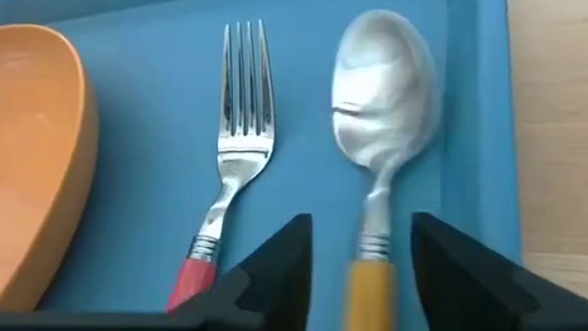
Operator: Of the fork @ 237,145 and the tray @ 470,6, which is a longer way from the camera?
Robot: The fork sits farther back.
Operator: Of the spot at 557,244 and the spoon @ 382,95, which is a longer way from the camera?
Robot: The spoon @ 382,95 sits farther back.
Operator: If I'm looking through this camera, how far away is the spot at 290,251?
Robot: Approximately 0.080 m.
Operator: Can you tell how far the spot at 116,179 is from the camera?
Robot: The camera is 0.197 m from the spot at 116,179.
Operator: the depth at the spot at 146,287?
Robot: The depth is 0.160 m.
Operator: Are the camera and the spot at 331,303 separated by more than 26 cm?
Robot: No.
